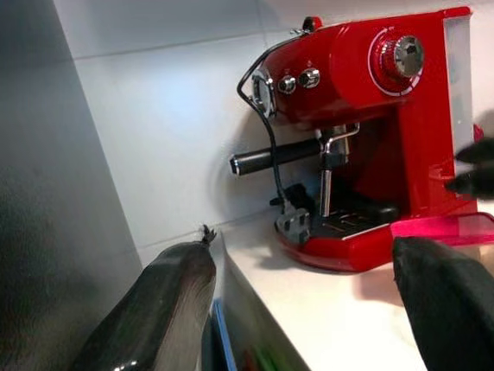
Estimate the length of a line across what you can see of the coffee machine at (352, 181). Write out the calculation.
Real size ≈ 28.1 cm
Opposite edges: (349, 22), (355, 271)
Size in pixels = √((355 − 349)² + (271 − 22)²) = 249 px
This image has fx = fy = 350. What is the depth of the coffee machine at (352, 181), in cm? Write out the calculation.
Distance = focal length × real size / size in pixels = 350 × 28.1 / 249 = 39.5 cm
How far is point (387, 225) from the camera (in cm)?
45.0
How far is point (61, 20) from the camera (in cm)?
48.8
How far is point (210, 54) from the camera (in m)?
0.565
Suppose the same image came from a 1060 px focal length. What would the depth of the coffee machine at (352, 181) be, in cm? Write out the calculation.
Distance = focal length × real size / size in pixels = 1060 × 28.1 / 249 = 119.6 cm
